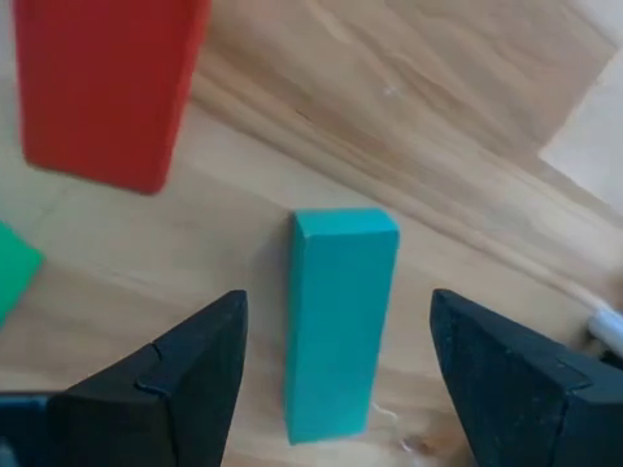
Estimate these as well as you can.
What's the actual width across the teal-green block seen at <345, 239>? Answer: 0.026 meters
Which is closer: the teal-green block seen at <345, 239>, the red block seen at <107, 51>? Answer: The red block
